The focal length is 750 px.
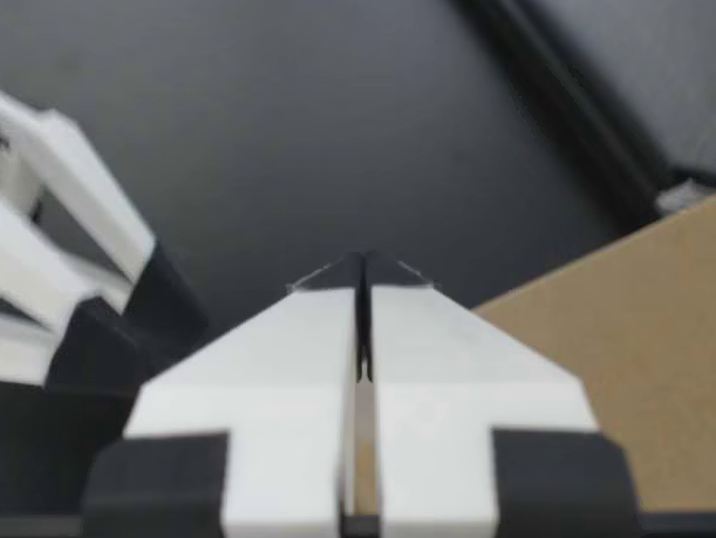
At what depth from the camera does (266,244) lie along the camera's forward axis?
35.3cm

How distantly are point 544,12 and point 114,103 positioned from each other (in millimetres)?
223

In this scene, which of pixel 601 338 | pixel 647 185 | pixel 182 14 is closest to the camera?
pixel 601 338

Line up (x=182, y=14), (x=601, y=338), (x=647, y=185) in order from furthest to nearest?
(x=182, y=14) > (x=647, y=185) > (x=601, y=338)

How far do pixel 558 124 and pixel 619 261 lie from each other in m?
0.190

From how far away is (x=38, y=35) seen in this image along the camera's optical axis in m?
0.405

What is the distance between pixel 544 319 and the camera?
198 mm

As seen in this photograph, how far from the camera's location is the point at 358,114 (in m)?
0.384

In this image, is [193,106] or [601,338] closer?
[601,338]

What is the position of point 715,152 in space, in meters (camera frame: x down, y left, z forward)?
(-0.052, -0.161, 0.337)

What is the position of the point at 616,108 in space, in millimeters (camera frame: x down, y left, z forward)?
(-75, -120, 349)

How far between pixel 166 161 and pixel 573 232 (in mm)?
202

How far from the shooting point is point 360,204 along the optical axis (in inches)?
14.24

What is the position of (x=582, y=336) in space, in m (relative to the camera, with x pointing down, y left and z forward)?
(0.018, -0.058, 0.194)

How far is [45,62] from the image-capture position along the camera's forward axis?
0.397 m

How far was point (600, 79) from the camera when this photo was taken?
356mm

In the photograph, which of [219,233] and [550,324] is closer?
[550,324]

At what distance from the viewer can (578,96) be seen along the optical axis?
0.356 metres

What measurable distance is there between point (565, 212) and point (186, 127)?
19.4 cm

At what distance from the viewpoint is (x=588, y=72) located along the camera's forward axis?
35.8cm

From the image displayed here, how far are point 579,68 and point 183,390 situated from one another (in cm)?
33.5

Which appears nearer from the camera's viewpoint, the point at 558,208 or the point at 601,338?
the point at 601,338

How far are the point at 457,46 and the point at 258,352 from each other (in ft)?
1.168
